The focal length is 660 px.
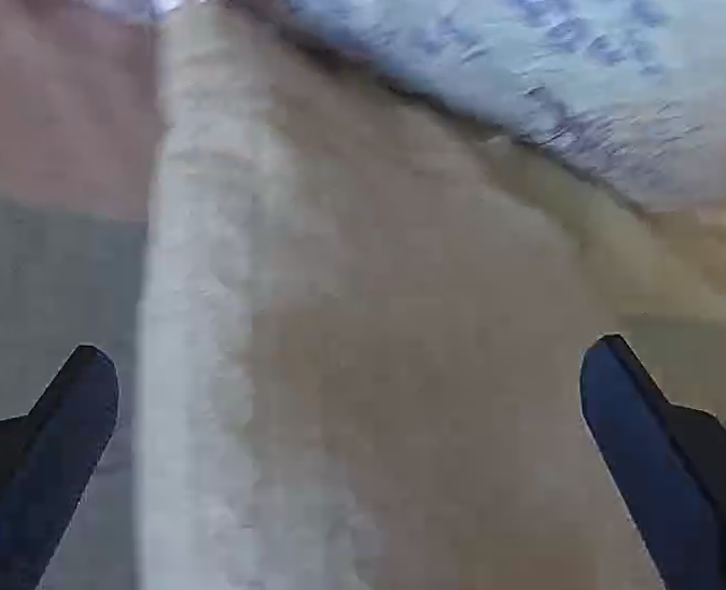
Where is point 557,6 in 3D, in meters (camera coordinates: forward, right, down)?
(0.205, 0.068, -0.096)

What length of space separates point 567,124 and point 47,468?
0.253 m

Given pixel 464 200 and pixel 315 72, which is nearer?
pixel 315 72

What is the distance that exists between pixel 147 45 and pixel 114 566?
0.529 feet

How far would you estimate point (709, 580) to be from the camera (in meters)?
0.069

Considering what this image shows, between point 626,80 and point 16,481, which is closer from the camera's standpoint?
point 16,481

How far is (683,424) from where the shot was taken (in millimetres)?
87

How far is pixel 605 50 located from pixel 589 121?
0.161ft

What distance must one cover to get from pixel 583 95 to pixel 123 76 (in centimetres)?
17.8

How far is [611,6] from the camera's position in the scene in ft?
0.666

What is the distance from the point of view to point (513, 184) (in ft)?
1.001

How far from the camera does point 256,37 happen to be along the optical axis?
0.213m

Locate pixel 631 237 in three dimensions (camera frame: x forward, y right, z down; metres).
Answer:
(0.369, 0.159, -0.030)

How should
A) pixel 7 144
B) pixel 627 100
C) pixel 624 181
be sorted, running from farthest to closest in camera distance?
pixel 624 181 → pixel 627 100 → pixel 7 144

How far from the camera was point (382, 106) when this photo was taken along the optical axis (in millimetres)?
253

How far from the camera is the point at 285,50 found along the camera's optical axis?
22.2 centimetres

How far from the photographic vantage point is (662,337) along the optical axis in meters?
0.395

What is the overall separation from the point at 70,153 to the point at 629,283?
308 millimetres

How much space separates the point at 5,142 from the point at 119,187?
3.7 cm

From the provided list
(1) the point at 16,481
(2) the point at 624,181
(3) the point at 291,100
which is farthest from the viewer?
(2) the point at 624,181

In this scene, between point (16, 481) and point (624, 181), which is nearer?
point (16, 481)

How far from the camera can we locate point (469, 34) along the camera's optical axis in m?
0.218

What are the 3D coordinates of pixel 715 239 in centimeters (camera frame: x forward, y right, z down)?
(47.2, 27.9, -3.4)
